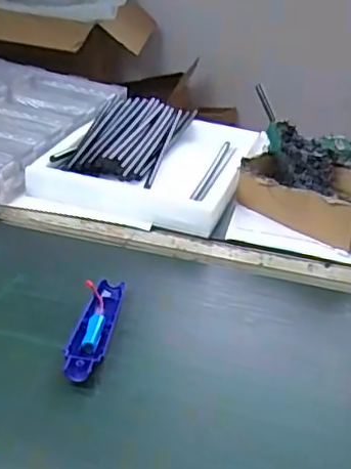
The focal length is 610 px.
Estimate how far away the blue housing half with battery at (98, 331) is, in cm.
65.6
